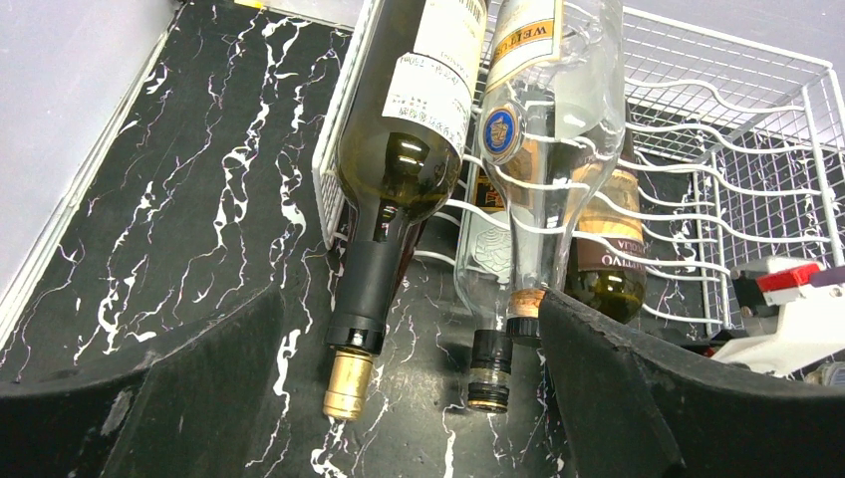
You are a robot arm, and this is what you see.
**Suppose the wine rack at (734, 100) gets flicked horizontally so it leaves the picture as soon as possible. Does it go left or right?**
Right

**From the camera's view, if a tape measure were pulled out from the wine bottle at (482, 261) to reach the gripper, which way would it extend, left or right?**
Left

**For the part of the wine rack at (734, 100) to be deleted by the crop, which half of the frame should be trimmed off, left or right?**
Right

